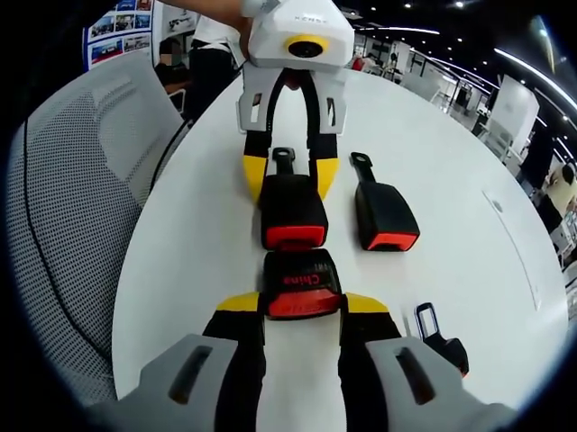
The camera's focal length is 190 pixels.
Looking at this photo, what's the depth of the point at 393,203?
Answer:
16.6 cm
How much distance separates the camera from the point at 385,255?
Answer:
16.3 cm
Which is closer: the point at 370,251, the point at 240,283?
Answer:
the point at 240,283
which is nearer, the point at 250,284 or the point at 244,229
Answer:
the point at 250,284
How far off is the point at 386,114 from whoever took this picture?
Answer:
43.2 cm
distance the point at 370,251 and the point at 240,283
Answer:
11.6 cm
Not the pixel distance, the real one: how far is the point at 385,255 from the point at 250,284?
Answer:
12.3 cm
